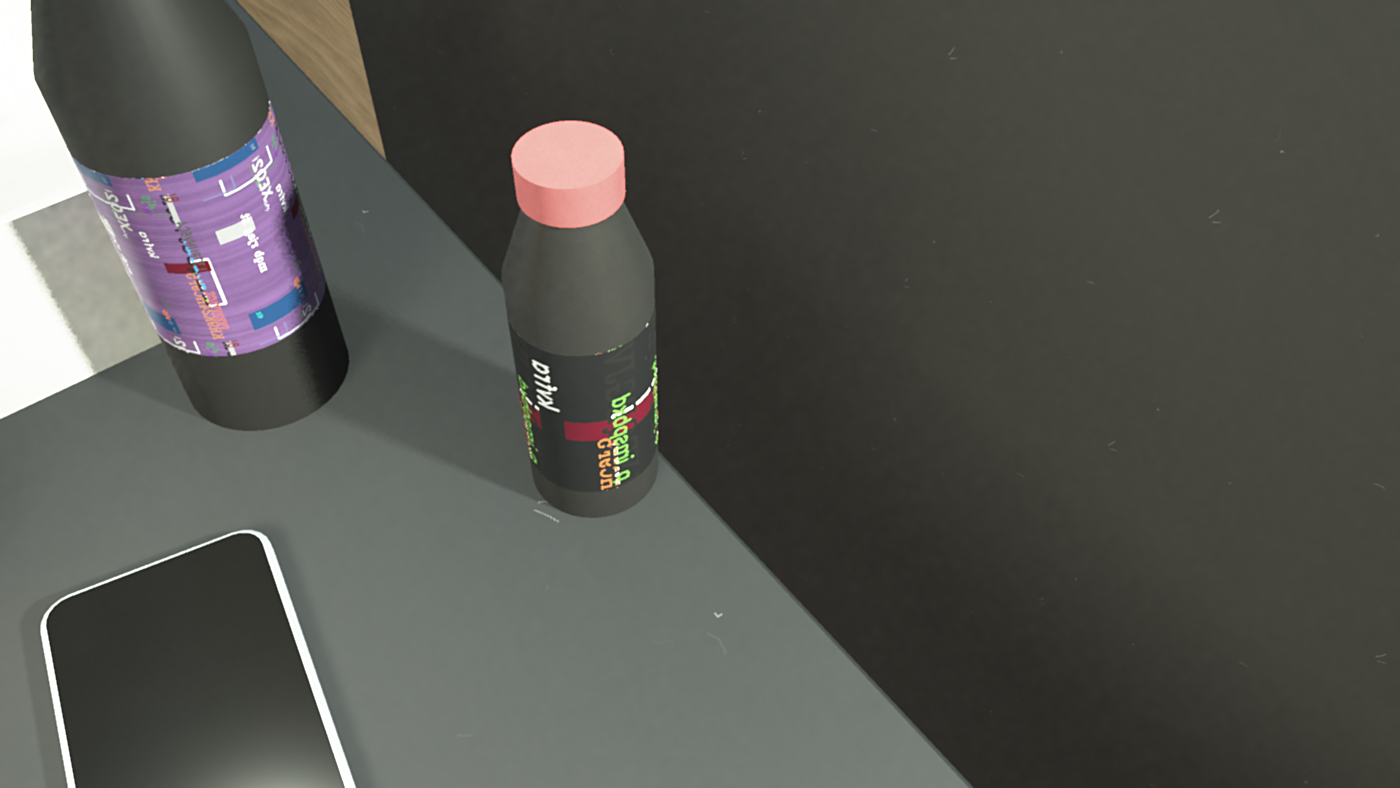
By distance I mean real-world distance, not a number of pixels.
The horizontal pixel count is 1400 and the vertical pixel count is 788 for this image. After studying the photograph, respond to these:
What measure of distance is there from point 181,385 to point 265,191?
0.113 m

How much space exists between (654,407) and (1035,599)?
1.522 ft

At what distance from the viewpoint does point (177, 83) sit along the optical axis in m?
0.318

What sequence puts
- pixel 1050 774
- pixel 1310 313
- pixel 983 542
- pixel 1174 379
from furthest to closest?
1. pixel 1050 774
2. pixel 983 542
3. pixel 1174 379
4. pixel 1310 313

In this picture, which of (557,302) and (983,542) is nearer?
(557,302)

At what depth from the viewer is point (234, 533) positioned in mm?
380

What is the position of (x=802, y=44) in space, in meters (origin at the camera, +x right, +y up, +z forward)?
(0.062, 0.210, 0.688)

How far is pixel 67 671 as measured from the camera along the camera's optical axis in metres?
0.346

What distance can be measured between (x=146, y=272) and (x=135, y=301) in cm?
7.5

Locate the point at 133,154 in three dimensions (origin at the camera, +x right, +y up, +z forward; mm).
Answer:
(-161, 68, 327)

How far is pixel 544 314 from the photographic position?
0.325 meters

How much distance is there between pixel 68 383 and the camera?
43.2cm

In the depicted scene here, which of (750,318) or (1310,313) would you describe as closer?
(1310,313)

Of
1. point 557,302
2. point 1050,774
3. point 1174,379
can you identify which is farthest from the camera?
point 1050,774

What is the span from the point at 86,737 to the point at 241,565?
0.216ft

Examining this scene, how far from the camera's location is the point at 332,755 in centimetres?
33.0

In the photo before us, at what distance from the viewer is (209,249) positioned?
356 millimetres

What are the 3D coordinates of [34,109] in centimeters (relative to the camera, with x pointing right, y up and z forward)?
(-31.5, 13.5, 54.4)

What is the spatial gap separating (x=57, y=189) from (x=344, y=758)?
1.040ft

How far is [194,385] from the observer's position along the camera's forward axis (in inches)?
15.99

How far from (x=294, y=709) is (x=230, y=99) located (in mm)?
180

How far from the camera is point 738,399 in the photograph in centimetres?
97.8
